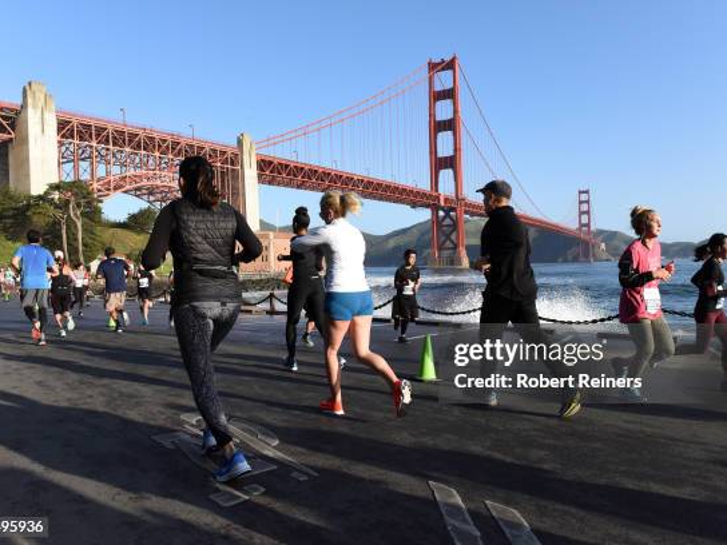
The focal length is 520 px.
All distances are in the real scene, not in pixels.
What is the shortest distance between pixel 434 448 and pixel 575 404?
52.6 inches

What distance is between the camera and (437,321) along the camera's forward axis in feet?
35.0

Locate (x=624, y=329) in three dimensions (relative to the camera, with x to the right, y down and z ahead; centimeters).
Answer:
(503, 109, 996)

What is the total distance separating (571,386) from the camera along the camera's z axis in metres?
3.99

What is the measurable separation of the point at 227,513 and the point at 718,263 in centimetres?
479

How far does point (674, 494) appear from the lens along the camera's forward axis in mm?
2642

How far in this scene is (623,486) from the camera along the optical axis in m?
2.75

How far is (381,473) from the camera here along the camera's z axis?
9.62ft

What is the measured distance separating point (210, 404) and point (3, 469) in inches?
53.0

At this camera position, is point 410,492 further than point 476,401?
No

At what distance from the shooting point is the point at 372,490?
2.69 metres

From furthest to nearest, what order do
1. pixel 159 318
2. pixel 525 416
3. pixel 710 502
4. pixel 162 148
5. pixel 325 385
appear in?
pixel 162 148, pixel 159 318, pixel 325 385, pixel 525 416, pixel 710 502

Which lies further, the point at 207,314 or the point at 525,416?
the point at 525,416

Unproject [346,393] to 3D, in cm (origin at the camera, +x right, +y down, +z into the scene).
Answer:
(-15, 113, 482)

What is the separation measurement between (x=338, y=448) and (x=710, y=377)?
4.25 m

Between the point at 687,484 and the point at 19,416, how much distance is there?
4.68 meters

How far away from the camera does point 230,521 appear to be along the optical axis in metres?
2.37

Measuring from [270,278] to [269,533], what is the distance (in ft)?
188

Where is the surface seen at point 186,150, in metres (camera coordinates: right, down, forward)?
(-23.50, -16.24, 68.88)

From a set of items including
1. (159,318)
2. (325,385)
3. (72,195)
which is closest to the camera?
(325,385)

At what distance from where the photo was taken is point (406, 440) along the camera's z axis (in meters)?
3.52

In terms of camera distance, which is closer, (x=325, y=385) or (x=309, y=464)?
(x=309, y=464)

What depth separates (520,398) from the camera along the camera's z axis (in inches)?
183
